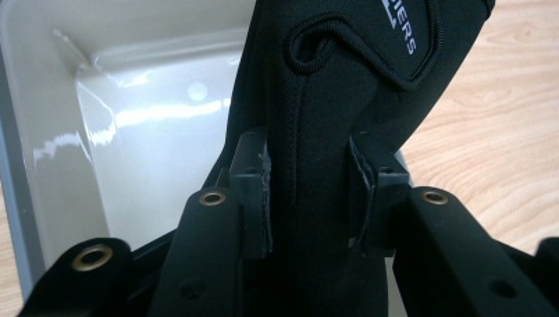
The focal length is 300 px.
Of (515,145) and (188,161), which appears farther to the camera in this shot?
(515,145)

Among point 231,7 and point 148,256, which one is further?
point 231,7

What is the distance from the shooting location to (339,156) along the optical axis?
0.088 meters

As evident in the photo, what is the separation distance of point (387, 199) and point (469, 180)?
26.4cm

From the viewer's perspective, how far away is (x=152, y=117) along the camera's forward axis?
9.00 inches

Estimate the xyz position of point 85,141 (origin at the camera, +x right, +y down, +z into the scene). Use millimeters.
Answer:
(-136, -12, 212)

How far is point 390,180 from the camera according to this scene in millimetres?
76

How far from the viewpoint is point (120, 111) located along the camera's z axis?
223 mm

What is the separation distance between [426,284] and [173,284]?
50 mm

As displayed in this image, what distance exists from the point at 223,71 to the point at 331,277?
20.2 cm

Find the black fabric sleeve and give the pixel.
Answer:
[352,79]

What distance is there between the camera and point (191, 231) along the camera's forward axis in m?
0.062

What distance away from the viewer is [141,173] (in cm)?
21.9

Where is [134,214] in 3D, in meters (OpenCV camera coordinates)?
(-0.102, 0.039, 0.212)

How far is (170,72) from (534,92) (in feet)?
1.303

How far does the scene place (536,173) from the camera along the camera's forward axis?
313mm

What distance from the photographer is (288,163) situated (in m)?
0.085

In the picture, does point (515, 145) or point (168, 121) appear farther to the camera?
point (515, 145)
